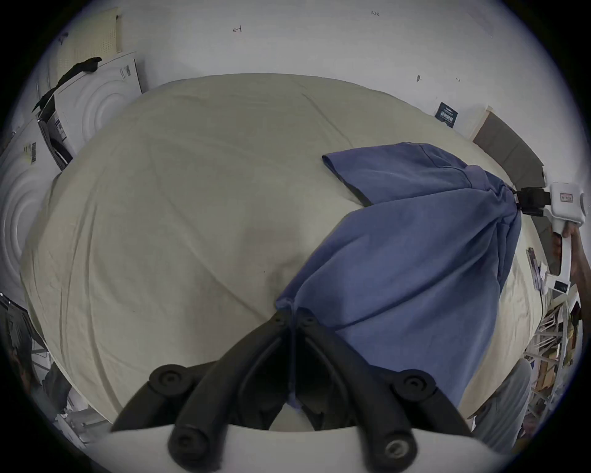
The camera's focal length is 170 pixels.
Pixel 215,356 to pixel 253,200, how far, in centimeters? approx. 14 cm
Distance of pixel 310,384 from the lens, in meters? approx. 0.07 m
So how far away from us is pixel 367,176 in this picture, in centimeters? approx. 19 cm
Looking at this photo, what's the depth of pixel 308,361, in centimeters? approx. 7 cm
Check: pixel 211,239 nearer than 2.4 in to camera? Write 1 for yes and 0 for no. 0
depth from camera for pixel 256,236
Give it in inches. approx. 6 in
